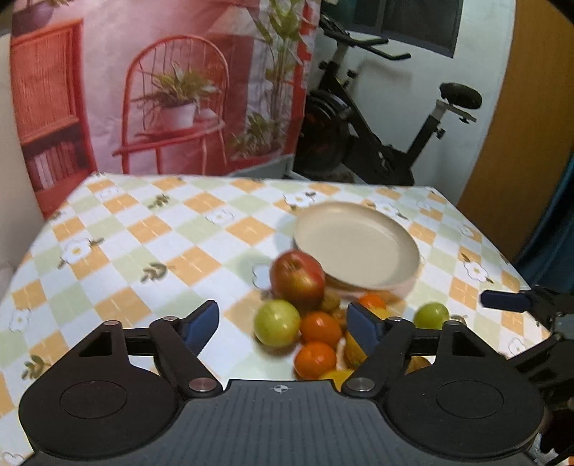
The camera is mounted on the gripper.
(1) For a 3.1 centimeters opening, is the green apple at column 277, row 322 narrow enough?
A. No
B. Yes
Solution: A. No
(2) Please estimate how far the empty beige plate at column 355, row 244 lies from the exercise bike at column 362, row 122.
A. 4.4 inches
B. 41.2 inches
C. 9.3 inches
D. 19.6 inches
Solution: B. 41.2 inches
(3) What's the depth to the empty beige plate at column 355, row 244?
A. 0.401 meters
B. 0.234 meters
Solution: A. 0.401 meters
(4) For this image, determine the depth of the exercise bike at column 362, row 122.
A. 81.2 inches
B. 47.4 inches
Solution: B. 47.4 inches
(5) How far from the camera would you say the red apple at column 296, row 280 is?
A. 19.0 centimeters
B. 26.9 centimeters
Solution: B. 26.9 centimeters
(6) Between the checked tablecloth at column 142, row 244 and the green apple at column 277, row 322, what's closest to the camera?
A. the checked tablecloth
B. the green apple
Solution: B. the green apple
